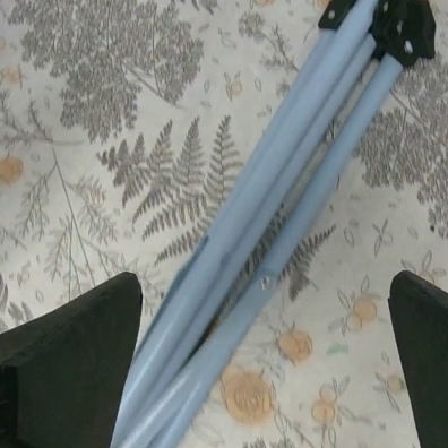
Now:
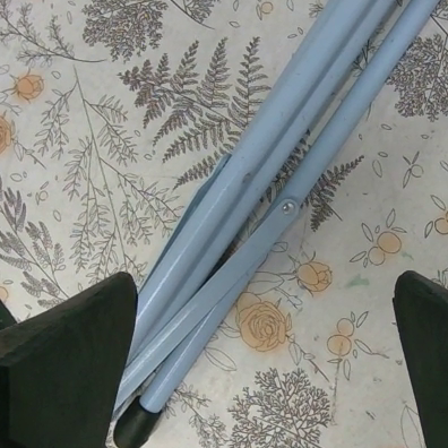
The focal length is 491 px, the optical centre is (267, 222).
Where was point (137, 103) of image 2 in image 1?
[115, 182]
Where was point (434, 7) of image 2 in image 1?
[393, 83]
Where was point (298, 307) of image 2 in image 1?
[281, 376]
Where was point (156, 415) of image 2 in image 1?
out of view
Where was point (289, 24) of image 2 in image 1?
[258, 102]
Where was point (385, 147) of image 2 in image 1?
[355, 217]
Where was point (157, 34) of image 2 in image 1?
[133, 115]
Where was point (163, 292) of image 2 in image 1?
[151, 368]
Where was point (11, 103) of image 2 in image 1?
out of view
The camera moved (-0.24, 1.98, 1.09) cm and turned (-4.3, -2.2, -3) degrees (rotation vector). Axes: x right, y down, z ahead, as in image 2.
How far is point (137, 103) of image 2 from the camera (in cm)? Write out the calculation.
Match in image 1: (115, 182)
Lens distortion: small
Without the rotation = (115, 182) rotated by (4.3, 2.2, 3) degrees = (137, 138)
Parallax in y = 138 - 103 = 35 px
Pixels from centre = 138 - 222 = -84 px
Depth = (focal length * move down - pixels from centre * move ahead) / parallax = (491 * 1.98 - (-84) * 1.09) / 35 = (972.18 - (-91.56)) / 35 = 1063.74 / 35 = 30.4 cm
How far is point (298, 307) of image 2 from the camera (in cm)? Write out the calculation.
Match in image 1: (281, 376)
Lens distortion: small
Without the rotation = (281, 376) rotated by (4.3, 2.2, 3) degrees = (292, 338)
Parallax in y = 338 - 307 = 31 px
Pixels from centre = 338 - 222 = 116 px
Depth = (focal length * move down - pixels from centre * move ahead) / parallax = (491 * 1.98 - 116 * 1.09) / 31 = (972.18 - 126.44) / 31 = 845.74 / 31 = 27.3 cm
